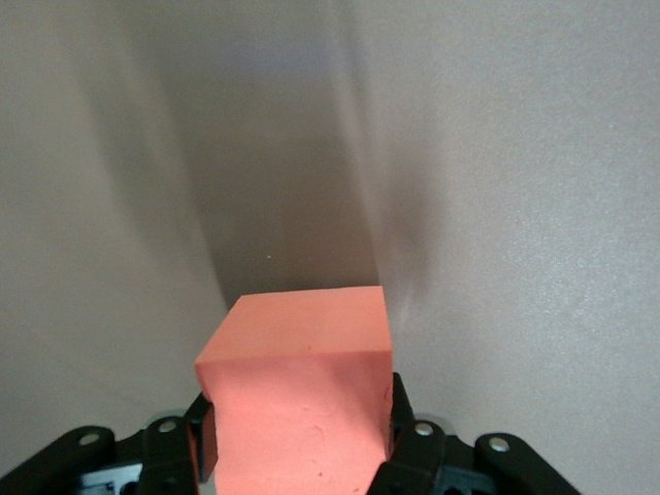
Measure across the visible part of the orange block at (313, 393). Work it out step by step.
True size ≈ 5.8 cm
Endpoints: (211, 400), (391, 389)
Size in pixels = √((391 - 211)² + (400 - 389)²) = 180 px
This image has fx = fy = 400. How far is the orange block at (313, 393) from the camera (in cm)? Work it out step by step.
Distance from the camera = focal length × true size / size in pixels = 400 × 5.8 / 180 = 12.9 cm
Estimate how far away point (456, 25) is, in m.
0.13
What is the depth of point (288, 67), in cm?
15.1
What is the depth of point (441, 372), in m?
0.19
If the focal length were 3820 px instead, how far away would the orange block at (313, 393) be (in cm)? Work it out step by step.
Distance from the camera = focal length × true size / size in pixels = 3820 × 5.8 / 180 = 123.1 cm
